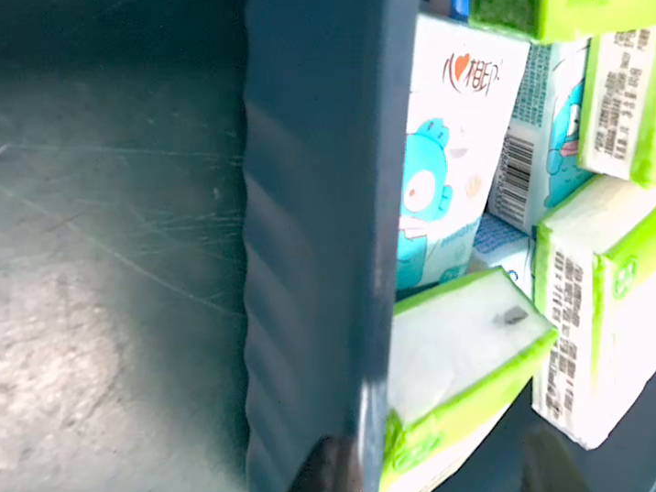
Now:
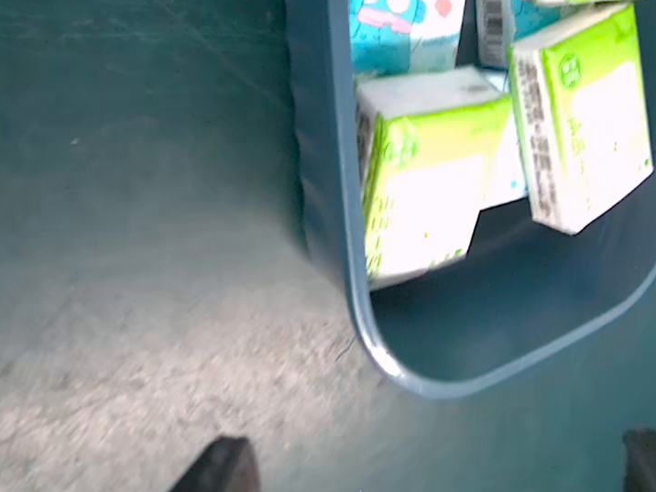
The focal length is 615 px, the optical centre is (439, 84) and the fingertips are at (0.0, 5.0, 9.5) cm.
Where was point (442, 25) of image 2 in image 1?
[465, 211]
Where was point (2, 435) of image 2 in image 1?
out of view
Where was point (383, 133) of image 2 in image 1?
[401, 438]
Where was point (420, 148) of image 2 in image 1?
[441, 440]
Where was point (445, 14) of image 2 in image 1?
[472, 195]
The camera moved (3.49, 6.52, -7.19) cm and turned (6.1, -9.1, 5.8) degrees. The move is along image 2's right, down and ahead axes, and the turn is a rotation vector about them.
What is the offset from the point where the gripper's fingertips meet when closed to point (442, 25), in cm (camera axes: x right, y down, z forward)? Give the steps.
Same point in image 1: (465, 211)
Lens distortion: small
With the camera's turn undone = (465, 211) rotated by (-6.1, 9.1, -5.8) degrees = (583, 276)
Parallax in y = 276 − 25 = 251 px
Pixels from centre = 276 − 84 = 192 px
Depth = (focal length × move down − pixels from centre × move ahead) ÷ parallax = (615 × 6.52 − 192 × (-7.19)) ÷ 251 = (4009.8 − (-1380.48)) ÷ 251 = 5390.28 ÷ 251 = 21.5 cm
Right of the camera ≈ 0.1 cm
Down from the camera ≈ -1.9 cm
From the fingertips = (right, down, depth) − fingertips = (0.1, -1.9, 21.5) − (0.0, 5.0, 9.5) = (0.1, -6.9, 12.0) cm
Between the fingers? no
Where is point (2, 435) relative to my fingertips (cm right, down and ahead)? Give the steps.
Same point in image 1: out of view, so can't triangulate
Estimated depth ≈ 18.6 cm
Right of the camera ≈ -13.3 cm
Down from the camera ≈ 9.9 cm
From the fingertips = (right, down, depth) − fingertips = (-13.3, 9.9, 18.6) − (0.0, 5.0, 9.5) = (-13.3, 4.9, 9.1) cm
Between the fingers? no
